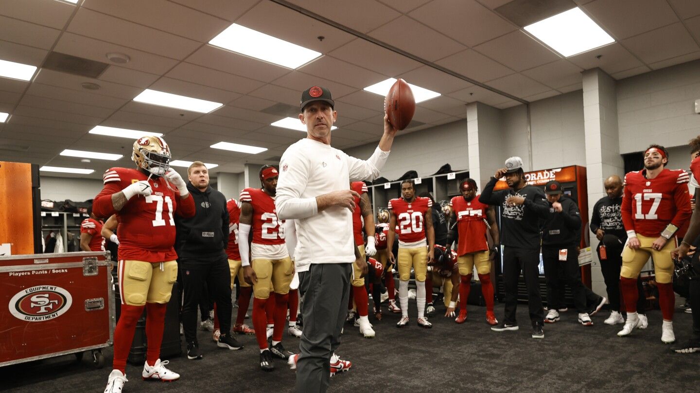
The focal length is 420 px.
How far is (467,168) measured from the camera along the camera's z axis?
9133 mm

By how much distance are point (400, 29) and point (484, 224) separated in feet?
8.27

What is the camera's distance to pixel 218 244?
3744 mm

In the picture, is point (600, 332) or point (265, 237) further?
point (600, 332)

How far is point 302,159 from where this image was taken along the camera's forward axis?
1.84 meters

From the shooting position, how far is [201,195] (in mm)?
3752

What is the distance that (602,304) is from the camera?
17.6ft

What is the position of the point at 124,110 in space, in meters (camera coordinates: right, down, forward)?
(-4.02, -1.53, 7.58)

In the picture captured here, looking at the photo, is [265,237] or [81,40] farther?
[81,40]

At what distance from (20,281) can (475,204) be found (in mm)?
4372

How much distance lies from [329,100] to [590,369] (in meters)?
2.71

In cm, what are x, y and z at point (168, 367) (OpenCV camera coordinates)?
(-145, 138, 341)

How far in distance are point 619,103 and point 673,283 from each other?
10.9 feet

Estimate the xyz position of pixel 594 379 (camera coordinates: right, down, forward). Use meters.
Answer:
(1.63, 1.22, 2.82)

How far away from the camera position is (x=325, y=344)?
172cm

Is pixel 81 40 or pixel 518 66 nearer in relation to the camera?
pixel 81 40

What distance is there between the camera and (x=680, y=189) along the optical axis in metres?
3.69

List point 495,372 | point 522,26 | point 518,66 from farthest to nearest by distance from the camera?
point 518,66, point 522,26, point 495,372

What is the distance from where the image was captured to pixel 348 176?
2.06 m

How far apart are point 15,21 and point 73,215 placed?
8769mm

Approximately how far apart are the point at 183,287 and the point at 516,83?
6.03 m

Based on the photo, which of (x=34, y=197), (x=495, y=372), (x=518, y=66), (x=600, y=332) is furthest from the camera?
(x=518, y=66)

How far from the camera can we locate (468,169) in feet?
28.6
